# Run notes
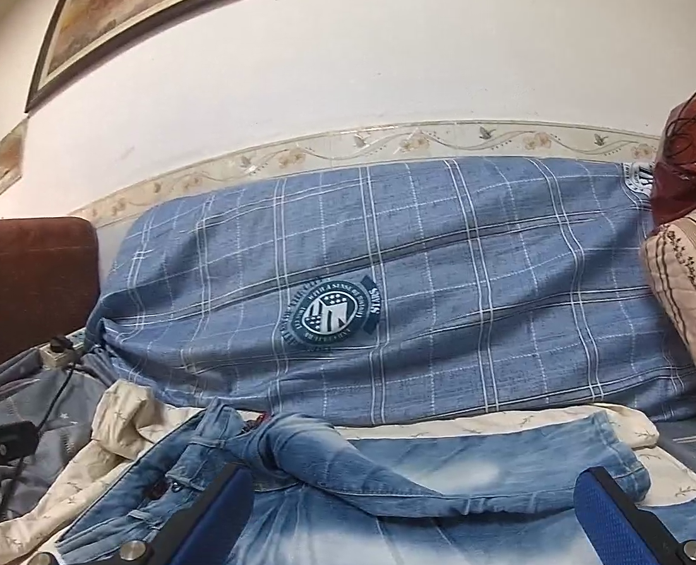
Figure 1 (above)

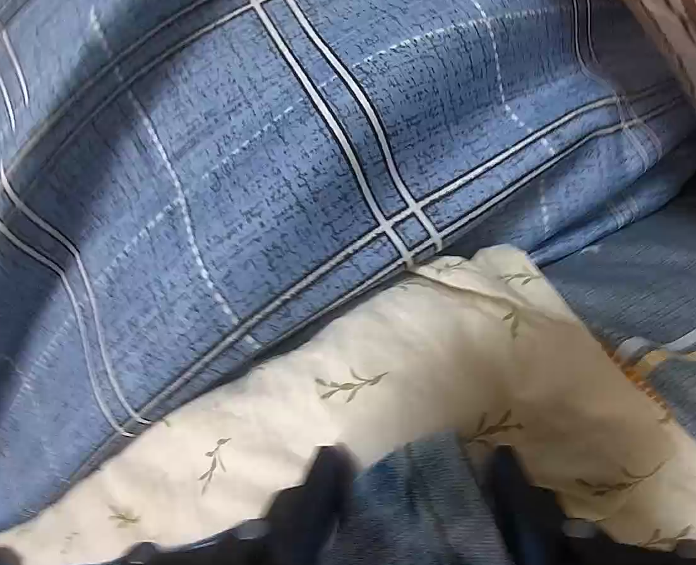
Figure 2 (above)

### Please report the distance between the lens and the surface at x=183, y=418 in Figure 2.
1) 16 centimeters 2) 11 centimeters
1)

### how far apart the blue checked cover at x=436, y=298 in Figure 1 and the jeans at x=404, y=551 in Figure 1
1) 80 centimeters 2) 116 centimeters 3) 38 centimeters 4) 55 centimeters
3)

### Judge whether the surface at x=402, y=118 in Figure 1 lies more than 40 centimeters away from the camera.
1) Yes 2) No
1)

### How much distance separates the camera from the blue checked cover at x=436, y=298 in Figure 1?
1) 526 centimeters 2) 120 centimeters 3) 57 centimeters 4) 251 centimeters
3)

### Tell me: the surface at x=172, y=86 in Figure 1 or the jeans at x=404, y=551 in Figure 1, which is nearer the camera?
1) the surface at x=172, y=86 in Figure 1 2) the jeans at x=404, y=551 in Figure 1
2)

